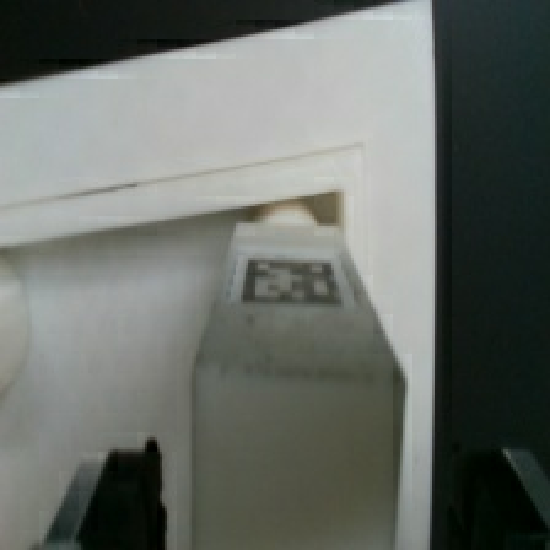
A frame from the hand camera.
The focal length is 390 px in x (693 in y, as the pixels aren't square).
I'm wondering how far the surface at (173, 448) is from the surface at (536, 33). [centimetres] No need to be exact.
16

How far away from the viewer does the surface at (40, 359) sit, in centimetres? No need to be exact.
15

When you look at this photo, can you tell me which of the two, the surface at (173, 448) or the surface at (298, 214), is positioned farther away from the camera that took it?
surface at (173, 448)

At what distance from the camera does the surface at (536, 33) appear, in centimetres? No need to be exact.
14

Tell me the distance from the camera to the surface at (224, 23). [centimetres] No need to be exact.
14

